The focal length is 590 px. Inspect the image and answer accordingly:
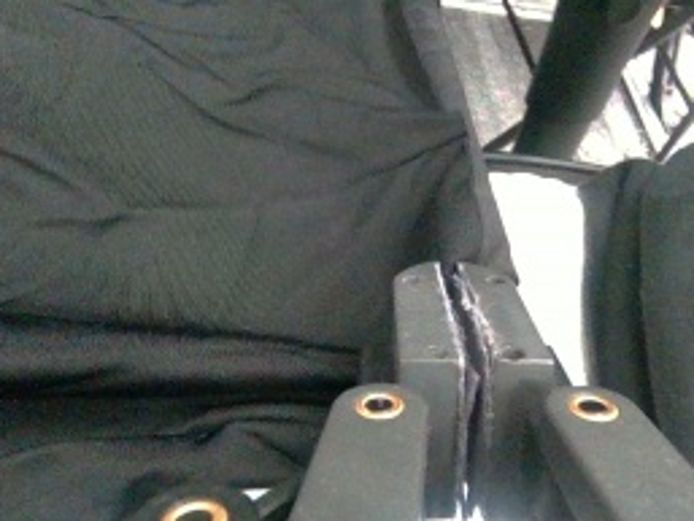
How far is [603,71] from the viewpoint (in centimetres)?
38.1

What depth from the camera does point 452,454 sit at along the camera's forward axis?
0.081 metres

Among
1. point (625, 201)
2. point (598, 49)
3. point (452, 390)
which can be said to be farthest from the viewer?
point (598, 49)

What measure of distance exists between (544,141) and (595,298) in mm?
231

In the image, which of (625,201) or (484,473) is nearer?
(484,473)

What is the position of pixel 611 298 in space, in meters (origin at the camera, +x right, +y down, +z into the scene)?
(0.108, 0.015, 0.231)

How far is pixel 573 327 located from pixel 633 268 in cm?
3.4

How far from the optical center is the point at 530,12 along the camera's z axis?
1.189m

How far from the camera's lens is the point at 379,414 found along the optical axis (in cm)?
6.9

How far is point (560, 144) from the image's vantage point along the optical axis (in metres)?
0.437

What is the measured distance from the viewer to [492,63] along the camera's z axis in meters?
1.110

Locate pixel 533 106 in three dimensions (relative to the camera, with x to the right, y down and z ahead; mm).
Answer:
(137, -113, 421)

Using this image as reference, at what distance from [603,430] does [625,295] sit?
0.185m

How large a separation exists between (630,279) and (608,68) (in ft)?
0.699

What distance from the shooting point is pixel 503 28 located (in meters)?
1.165

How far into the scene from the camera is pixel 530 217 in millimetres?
258

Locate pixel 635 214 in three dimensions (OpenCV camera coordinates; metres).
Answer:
(0.123, -0.020, 0.241)

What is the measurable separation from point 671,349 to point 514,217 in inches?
3.43

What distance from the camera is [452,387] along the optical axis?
0.078m

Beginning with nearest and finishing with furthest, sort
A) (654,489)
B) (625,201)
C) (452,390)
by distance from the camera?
(654,489)
(452,390)
(625,201)

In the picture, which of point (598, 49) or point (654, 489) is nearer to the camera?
point (654, 489)

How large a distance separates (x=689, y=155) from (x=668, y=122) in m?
1.015
